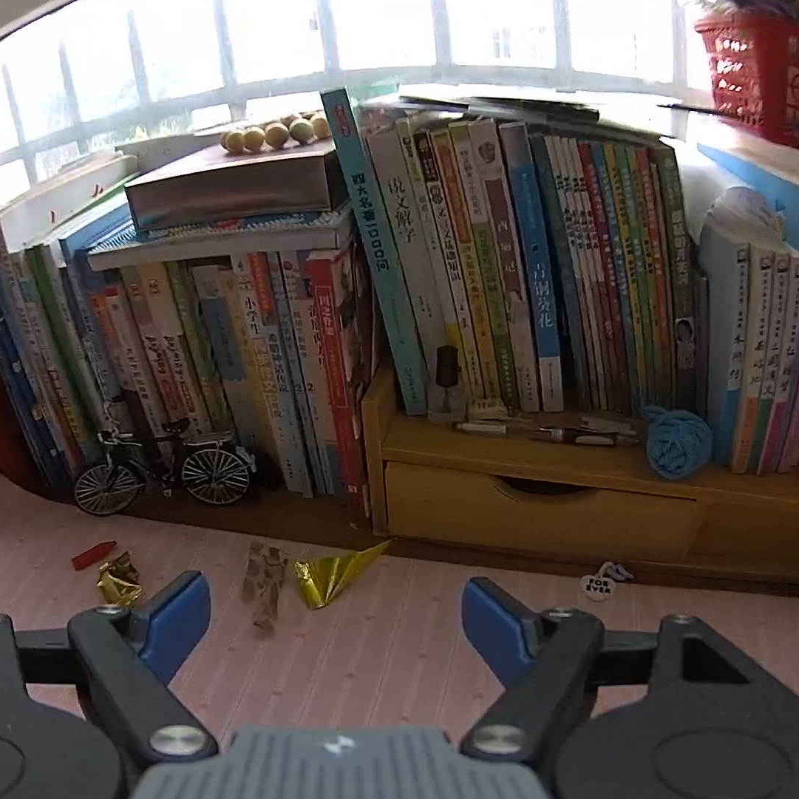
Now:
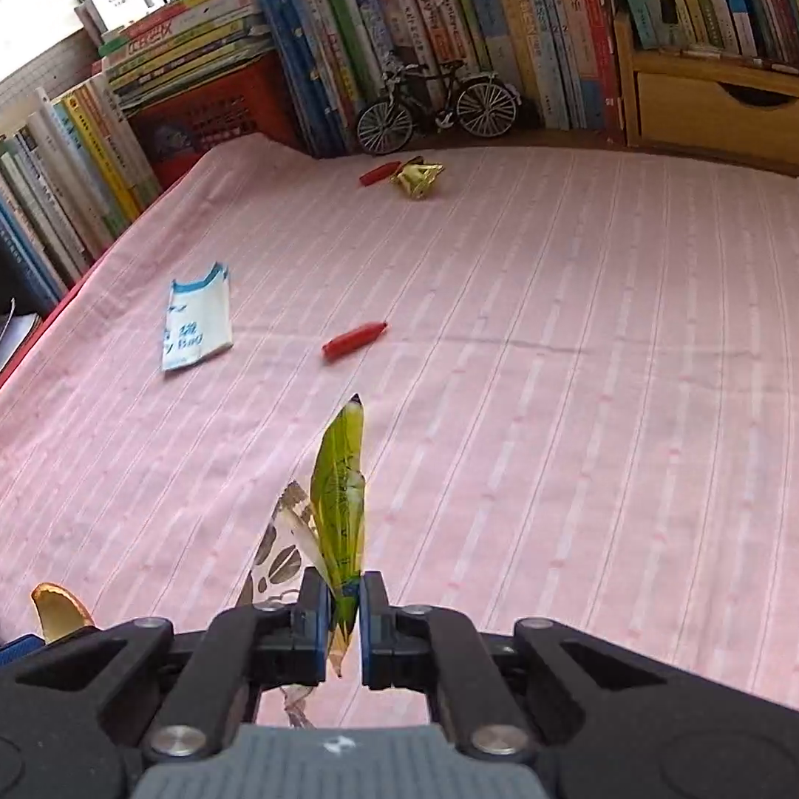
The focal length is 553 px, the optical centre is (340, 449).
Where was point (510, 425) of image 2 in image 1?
out of view
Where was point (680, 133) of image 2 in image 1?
[435, 529]
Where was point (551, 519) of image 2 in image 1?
out of view
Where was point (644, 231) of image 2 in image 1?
[344, 712]
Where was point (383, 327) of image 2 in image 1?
out of view
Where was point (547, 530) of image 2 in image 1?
out of view
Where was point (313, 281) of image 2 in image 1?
hidden
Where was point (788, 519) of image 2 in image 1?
out of view
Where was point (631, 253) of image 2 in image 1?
hidden
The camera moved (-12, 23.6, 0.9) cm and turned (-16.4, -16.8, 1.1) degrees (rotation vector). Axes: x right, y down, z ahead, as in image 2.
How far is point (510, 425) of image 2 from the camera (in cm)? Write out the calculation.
Same point in image 1: out of view, so can't triangulate
Depth: about 29.2 cm
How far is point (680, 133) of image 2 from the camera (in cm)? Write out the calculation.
Same point in image 1: (435, 529)
Lens distortion: too large to triangulate
Depth: about 37.8 cm
